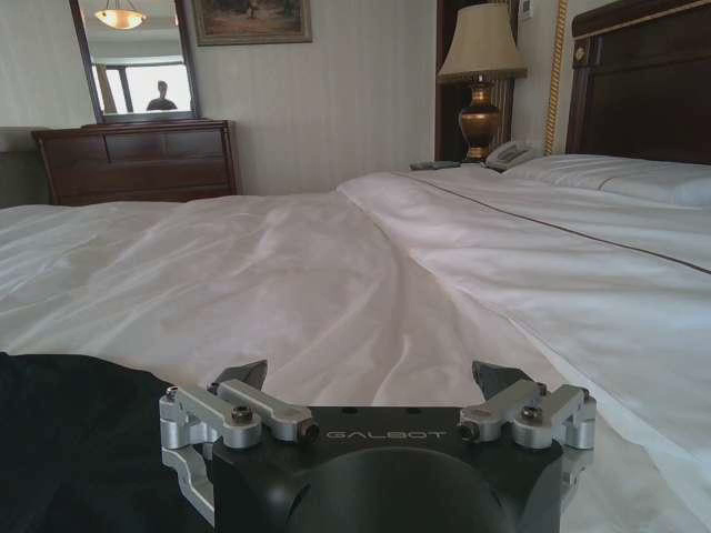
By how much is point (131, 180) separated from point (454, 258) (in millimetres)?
2679

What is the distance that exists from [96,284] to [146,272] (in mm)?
76

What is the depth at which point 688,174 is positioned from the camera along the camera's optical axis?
1.060 meters

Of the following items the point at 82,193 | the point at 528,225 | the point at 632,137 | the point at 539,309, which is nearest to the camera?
the point at 539,309

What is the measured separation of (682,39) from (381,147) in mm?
2304

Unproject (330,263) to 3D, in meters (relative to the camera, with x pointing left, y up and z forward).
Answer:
(0.034, 0.008, 0.724)

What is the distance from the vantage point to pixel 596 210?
2.196 ft

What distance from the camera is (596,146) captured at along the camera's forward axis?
168.7cm

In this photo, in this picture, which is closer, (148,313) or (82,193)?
(148,313)

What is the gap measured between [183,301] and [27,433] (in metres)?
0.262

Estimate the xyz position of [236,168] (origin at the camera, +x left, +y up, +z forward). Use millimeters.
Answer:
(805, 705, 3040)

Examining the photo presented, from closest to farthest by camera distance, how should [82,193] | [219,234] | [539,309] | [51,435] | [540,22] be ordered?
[51,435] → [539,309] → [219,234] → [540,22] → [82,193]

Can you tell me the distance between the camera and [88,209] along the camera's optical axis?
1.277 m

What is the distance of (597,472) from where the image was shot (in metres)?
0.299

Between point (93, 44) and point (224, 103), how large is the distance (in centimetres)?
89.9

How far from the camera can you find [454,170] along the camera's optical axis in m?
1.370

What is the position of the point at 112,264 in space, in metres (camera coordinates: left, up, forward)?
(0.434, 0.007, 0.786)

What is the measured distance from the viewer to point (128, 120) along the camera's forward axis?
3060 millimetres

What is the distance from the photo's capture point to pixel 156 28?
2919mm

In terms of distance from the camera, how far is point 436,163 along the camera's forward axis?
2193mm

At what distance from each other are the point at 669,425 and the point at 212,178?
2.880 metres

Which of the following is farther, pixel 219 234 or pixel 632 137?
pixel 632 137

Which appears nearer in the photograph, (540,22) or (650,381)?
(650,381)
